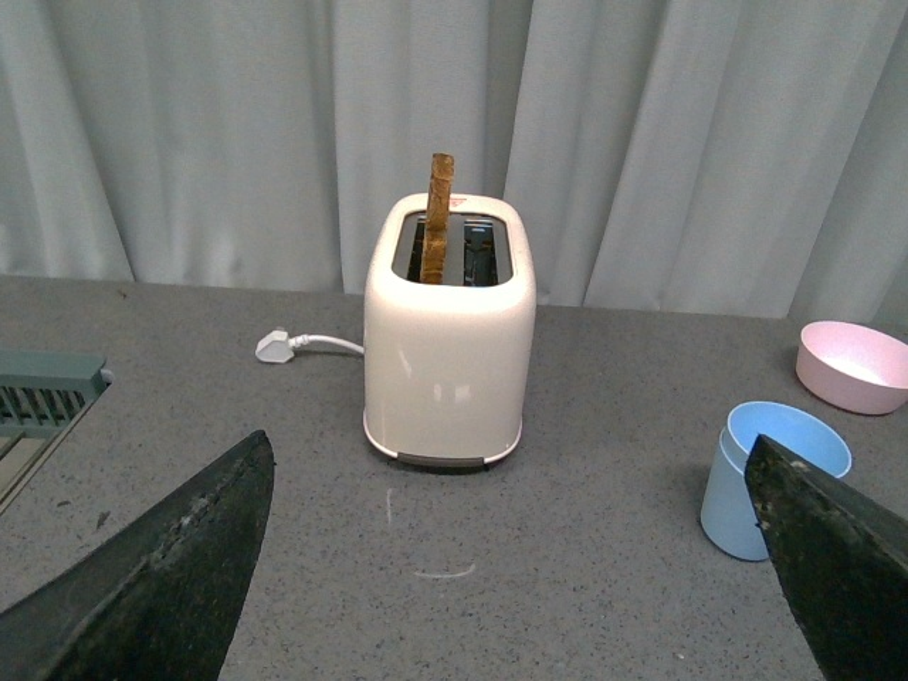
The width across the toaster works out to 12.2 centimeters.
